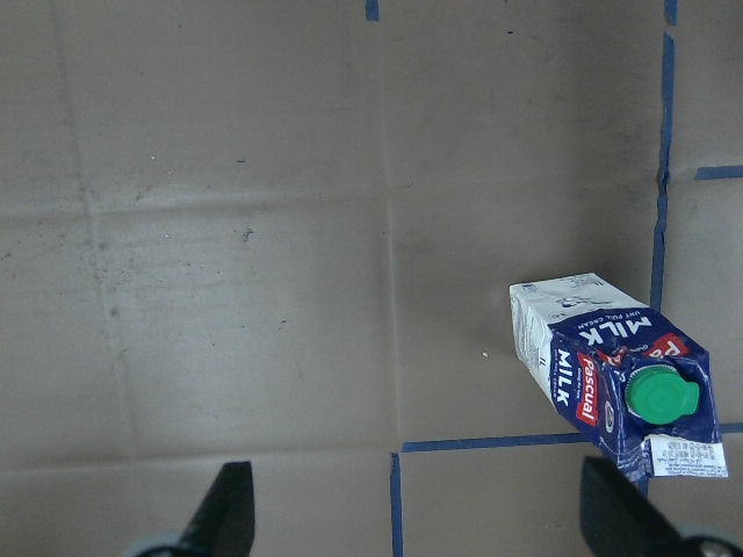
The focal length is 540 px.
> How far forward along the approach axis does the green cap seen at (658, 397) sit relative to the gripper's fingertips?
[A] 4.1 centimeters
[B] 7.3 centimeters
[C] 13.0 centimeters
[C] 13.0 centimeters
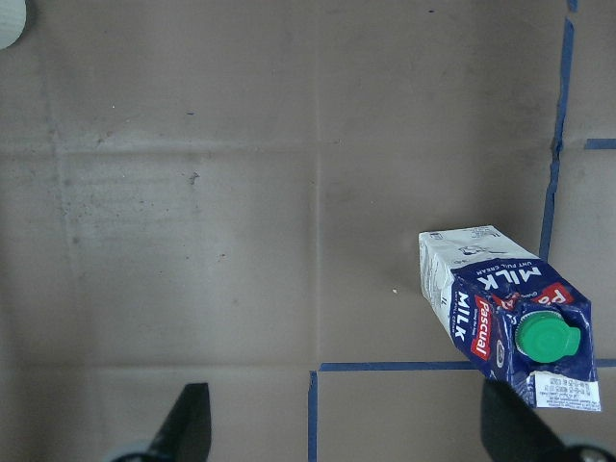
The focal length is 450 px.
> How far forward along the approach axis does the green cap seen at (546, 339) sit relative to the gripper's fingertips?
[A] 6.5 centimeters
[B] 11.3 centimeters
[B] 11.3 centimeters
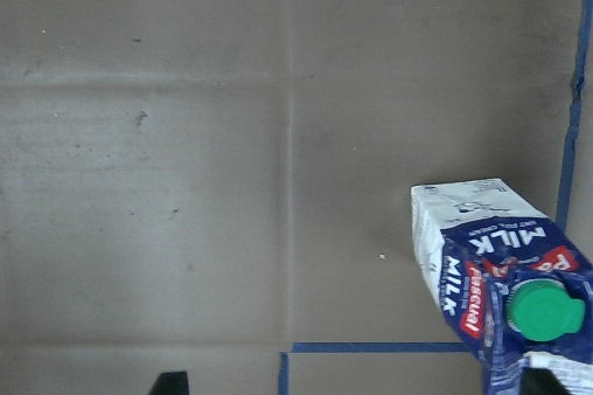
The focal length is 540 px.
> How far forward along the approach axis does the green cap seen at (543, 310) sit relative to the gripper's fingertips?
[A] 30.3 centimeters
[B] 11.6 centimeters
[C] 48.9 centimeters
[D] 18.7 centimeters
[B] 11.6 centimeters
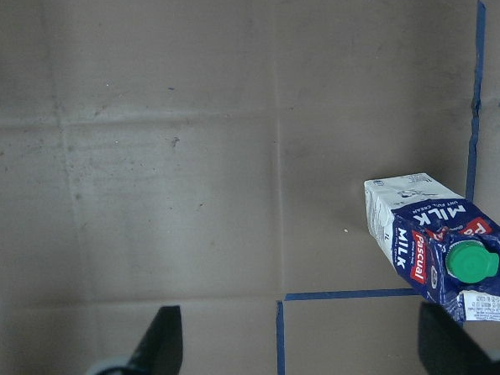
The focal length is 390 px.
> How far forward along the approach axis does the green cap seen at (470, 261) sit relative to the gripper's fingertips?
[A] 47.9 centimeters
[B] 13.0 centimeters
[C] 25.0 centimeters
[B] 13.0 centimeters
